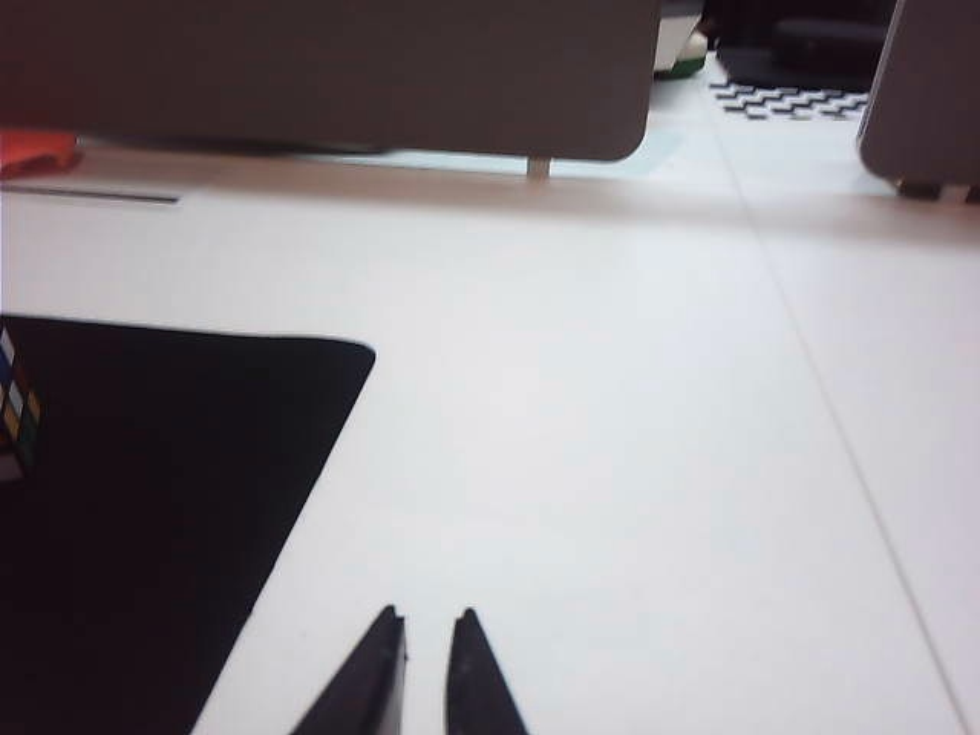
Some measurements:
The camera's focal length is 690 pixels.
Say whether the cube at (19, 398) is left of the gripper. yes
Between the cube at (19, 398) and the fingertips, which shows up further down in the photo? the fingertips
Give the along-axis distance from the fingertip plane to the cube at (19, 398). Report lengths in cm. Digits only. 21.6
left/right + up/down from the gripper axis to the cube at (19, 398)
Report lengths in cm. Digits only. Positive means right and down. (-23.0, 11.1)
